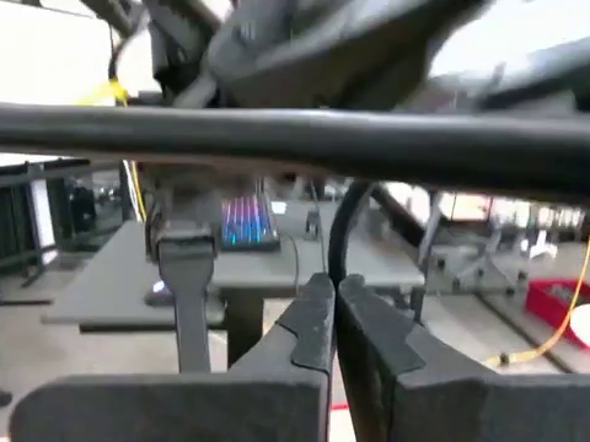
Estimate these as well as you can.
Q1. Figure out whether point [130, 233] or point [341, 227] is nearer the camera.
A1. Of point [341, 227] and point [130, 233], the lower depth value goes to point [341, 227].

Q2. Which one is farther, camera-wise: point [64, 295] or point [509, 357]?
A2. Looking at point [64, 295] and point [509, 357], the one further back is point [509, 357].

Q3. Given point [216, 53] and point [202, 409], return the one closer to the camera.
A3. Weighing point [216, 53] against point [202, 409] for camera distance, the nearer is point [202, 409].

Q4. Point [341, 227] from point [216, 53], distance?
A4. The Euclidean distance from point [341, 227] to point [216, 53] measures 7.5 cm.

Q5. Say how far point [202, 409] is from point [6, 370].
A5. Point [202, 409] and point [6, 370] sit about 242.4 cm from each other.

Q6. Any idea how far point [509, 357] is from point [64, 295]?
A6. The distance separating point [509, 357] and point [64, 295] is roughly 225.7 cm.

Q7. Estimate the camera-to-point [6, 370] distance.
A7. Along the camera's viewing axis, point [6, 370] is 189.8 cm out.

